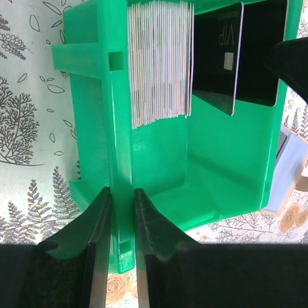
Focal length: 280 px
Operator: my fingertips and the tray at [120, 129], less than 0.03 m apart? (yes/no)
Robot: No.
